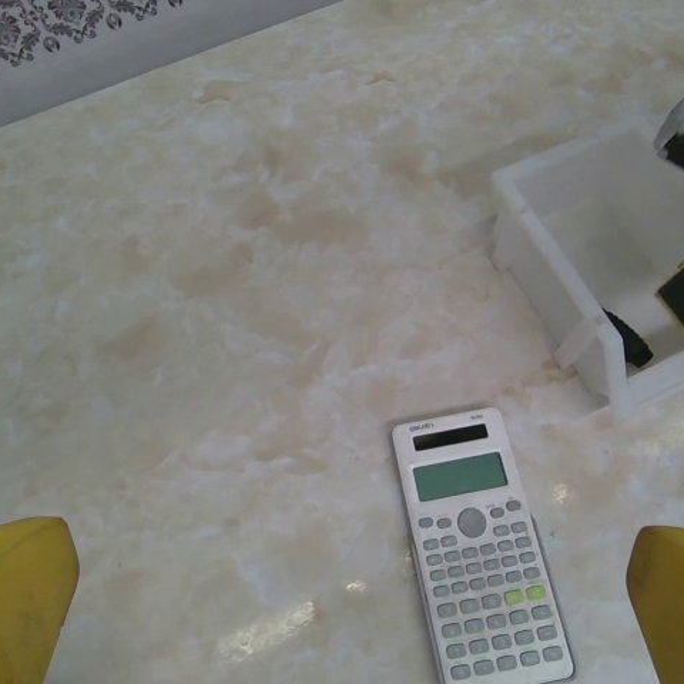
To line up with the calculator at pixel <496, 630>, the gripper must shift right.
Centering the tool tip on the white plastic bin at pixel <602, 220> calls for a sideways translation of 204mm right.
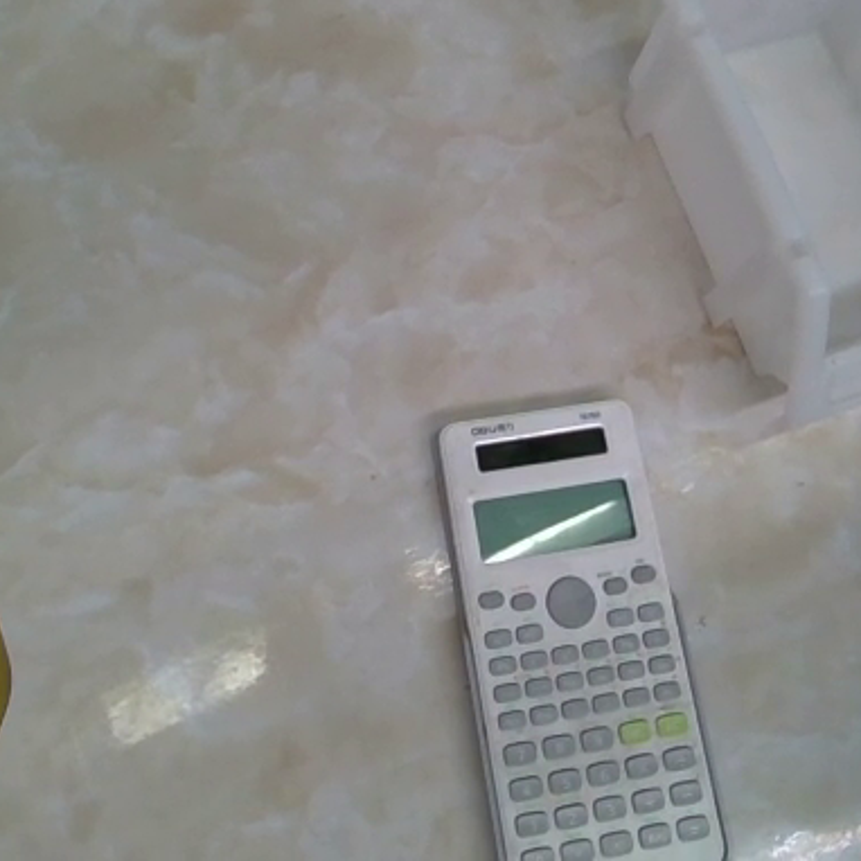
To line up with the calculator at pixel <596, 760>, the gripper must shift right.
